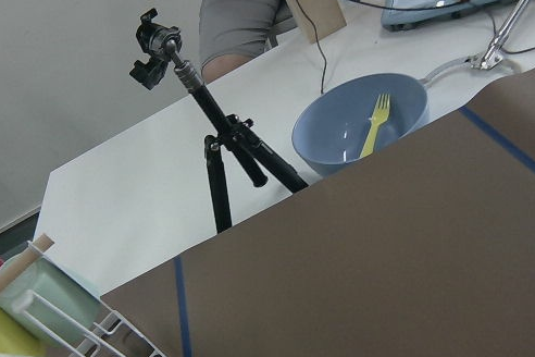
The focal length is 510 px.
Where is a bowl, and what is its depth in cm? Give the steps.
Location: (331, 132)
Edges: (295, 149), (422, 86)
Size in pixels = sqrt((422 - 295)^2 + (149 - 86)^2) = 142 px
Physical size ≈ 19.2 cm
Depth = focal length * physical size / size in pixels = 510 * 19.2 / 142 = 69.0 cm
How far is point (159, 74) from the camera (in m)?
0.612
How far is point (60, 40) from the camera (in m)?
2.186
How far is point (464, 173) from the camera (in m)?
0.528
